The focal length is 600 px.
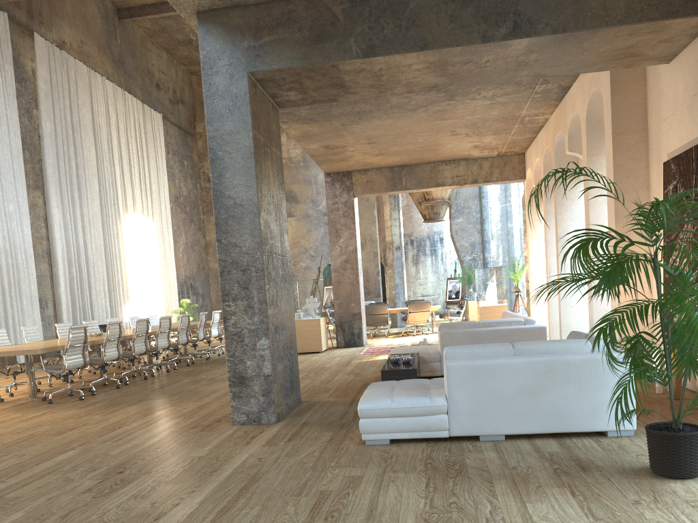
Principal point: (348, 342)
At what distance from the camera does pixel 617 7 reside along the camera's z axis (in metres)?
5.01

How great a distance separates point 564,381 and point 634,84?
4.18m

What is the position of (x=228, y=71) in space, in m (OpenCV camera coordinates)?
(-1.11, -2.49, 5.50)

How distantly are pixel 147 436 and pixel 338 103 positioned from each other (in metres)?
5.37

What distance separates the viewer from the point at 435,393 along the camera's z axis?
15.4 ft

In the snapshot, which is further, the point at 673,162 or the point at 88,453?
the point at 673,162

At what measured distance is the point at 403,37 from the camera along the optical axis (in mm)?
5264

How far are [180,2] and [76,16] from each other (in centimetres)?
1611

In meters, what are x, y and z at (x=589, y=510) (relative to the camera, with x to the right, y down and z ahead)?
(1.23, 0.86, 3.05)

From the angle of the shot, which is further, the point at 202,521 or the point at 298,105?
the point at 298,105

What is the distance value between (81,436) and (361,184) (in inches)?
352

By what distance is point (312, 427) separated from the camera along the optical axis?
5.45 m

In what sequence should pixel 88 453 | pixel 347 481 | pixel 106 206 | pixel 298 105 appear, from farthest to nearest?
1. pixel 106 206
2. pixel 298 105
3. pixel 88 453
4. pixel 347 481

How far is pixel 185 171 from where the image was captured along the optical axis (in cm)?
2574

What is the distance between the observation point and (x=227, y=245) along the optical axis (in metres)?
5.64

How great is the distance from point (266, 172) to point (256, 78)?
2.80 ft

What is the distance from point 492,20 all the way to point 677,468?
3956 mm

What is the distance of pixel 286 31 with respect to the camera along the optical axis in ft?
17.7

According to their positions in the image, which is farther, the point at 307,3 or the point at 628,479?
the point at 307,3

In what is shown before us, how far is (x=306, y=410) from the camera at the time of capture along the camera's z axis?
625cm

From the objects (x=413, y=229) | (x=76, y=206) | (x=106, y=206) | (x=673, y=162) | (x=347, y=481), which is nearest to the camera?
(x=347, y=481)

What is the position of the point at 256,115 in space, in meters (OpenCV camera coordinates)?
(-0.87, -2.15, 5.67)

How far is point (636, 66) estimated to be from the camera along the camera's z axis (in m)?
6.02
